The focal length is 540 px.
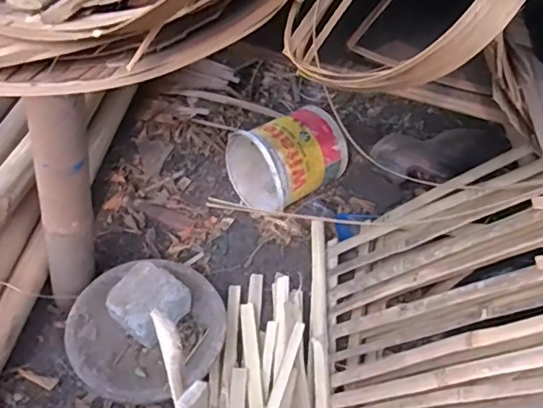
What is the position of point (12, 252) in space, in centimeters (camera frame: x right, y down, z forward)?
(-43.0, 8.0, 90.0)

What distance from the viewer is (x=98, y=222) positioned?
3.513 ft

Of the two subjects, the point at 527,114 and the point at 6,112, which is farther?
the point at 6,112

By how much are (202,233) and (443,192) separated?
0.464 m

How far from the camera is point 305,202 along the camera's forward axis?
1129mm

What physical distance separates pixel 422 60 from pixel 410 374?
0.640 metres

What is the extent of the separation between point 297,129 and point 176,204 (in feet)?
0.966

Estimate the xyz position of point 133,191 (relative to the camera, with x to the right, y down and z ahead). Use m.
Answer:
(-0.286, -0.026, 1.117)

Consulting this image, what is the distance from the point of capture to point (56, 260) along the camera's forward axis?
86.7 centimetres

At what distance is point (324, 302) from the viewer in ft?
3.161

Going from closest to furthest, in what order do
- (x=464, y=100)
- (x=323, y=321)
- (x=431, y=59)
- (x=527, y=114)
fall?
(x=431, y=59) → (x=527, y=114) → (x=464, y=100) → (x=323, y=321)

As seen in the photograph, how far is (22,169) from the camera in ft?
2.880

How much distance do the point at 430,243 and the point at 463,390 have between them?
25.2 centimetres

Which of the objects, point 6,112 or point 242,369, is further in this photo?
point 6,112

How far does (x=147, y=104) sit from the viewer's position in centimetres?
126.4

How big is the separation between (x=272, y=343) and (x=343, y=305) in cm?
14.4

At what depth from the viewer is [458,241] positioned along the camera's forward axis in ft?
2.723

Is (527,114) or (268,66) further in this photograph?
(268,66)

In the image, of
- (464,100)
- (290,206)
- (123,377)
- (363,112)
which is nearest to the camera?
(464,100)

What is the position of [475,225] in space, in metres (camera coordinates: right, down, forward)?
(0.309, 0.032, 0.819)

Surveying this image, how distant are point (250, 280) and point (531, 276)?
49.5 cm

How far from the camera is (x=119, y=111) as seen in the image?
1.160 metres

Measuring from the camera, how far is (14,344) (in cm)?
84.6
